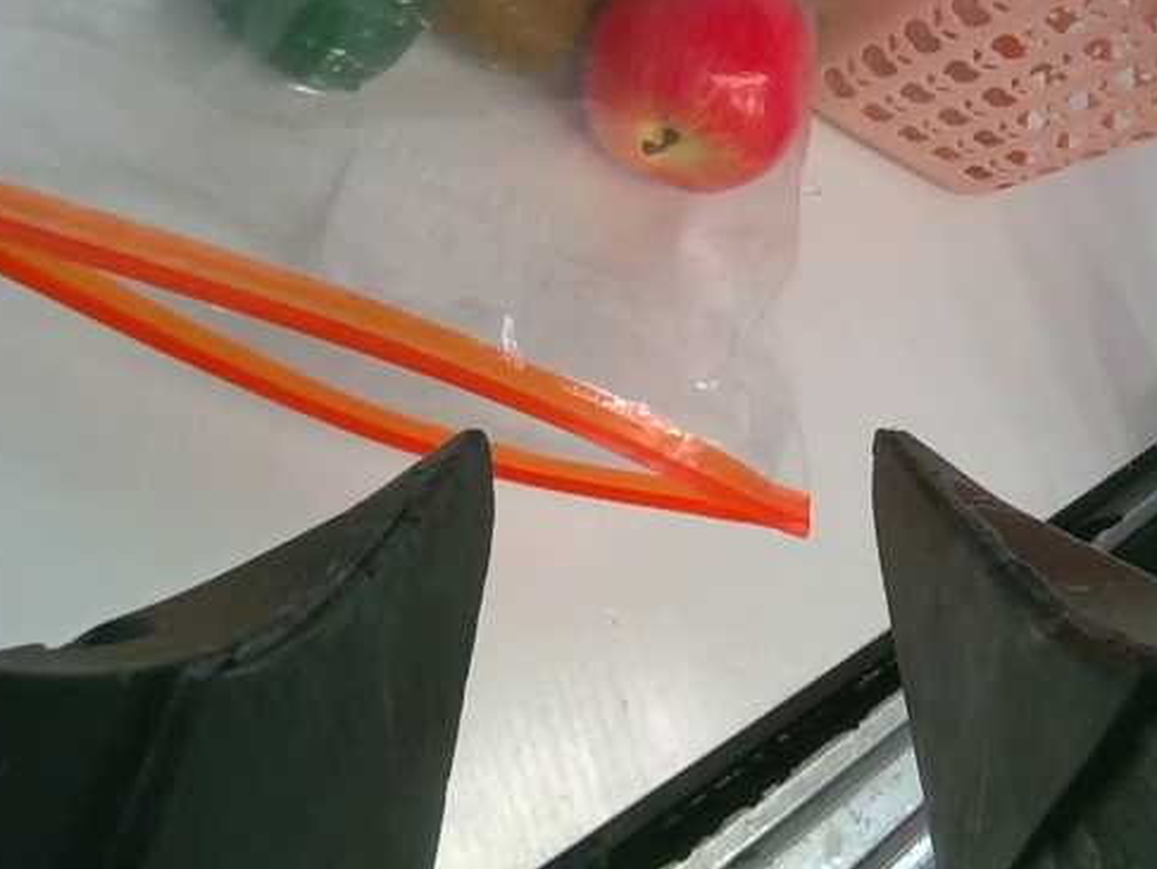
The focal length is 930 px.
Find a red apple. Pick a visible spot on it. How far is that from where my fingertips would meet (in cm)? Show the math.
Where the fingertips would meet: pixel (681, 455), depth ≈ 14.9 cm
Red apple: pixel (693, 70), depth ≈ 28.6 cm
Forward = object depth − fingertip depth = 28.6 − 14.9 = 13.7 cm
Right of the fingertips ≈ 0.2 cm
Down from the fingertips ≈ -10.2 cm
Total distance = √(forward² + right² + down²) = √(13.7² + 0.2² + (-10.2)²) = 17.1 cm
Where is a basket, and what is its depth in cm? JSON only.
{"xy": [998, 29], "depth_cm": 33.3}
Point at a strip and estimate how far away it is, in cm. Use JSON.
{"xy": [363, 322], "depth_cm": 20.3}
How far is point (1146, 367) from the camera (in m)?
0.53
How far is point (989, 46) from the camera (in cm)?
34.1
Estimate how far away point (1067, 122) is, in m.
0.38
